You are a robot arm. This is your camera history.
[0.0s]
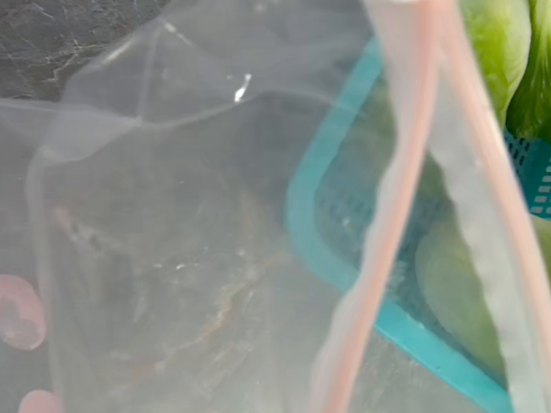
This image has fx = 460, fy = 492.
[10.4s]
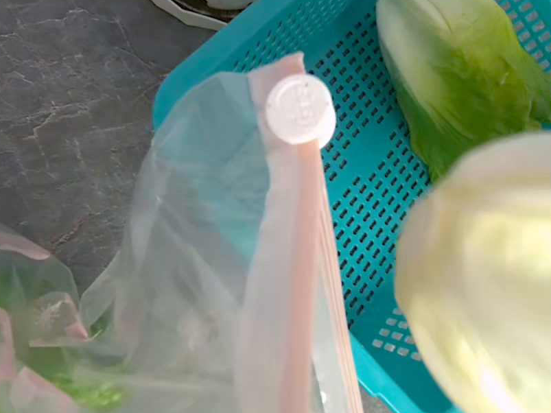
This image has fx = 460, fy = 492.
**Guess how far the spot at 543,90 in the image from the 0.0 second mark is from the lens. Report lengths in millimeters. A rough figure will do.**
353

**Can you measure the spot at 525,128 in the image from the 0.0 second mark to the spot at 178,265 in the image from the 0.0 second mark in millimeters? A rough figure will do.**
296

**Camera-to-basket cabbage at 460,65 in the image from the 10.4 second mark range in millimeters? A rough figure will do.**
347

